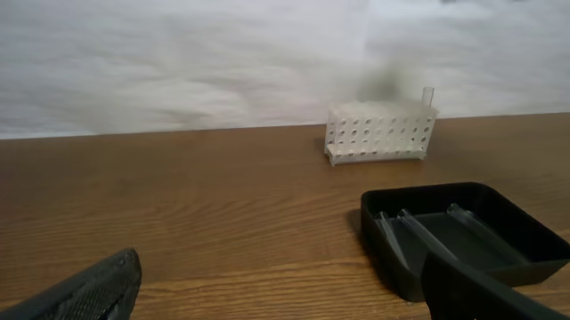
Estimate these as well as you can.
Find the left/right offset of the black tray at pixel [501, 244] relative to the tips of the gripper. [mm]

260 mm right.

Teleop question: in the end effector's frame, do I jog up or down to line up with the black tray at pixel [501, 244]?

Down.

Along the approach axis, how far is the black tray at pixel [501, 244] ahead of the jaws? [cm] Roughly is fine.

Roughly 20 cm.

